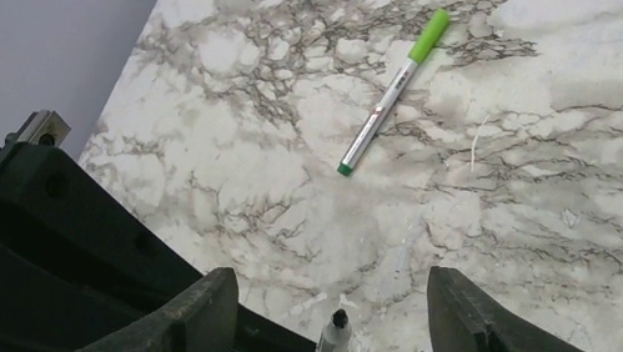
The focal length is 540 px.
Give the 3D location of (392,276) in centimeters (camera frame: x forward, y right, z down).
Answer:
(35.4, 5.4, 6.7)

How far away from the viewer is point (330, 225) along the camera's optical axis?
405mm

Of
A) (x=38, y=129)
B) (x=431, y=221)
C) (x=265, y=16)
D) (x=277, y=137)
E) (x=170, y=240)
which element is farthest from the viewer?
(x=265, y=16)

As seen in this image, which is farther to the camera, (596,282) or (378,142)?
(378,142)

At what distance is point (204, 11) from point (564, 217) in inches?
19.30

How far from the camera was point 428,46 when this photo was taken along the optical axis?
39.9cm

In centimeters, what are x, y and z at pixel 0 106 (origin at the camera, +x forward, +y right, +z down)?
(68.2, -36.9, -8.1)

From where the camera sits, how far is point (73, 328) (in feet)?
0.513

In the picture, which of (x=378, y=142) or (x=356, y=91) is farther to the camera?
(x=356, y=91)

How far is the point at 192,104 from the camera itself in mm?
591

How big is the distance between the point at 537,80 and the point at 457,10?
0.319 feet

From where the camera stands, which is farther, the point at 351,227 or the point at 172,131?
the point at 172,131

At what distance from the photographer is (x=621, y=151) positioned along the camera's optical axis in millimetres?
289

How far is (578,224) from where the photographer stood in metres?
0.289

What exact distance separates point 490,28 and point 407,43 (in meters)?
0.068

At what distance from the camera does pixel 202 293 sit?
4.69 inches

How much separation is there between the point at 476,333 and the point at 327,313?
0.293 m

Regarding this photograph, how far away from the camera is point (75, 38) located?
0.723 m

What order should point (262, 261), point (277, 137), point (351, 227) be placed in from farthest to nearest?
point (277, 137), point (262, 261), point (351, 227)

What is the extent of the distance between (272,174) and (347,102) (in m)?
0.089

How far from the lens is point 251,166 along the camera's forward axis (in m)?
0.490

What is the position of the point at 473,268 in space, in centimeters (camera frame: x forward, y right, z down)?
(31.9, 9.9, 5.6)
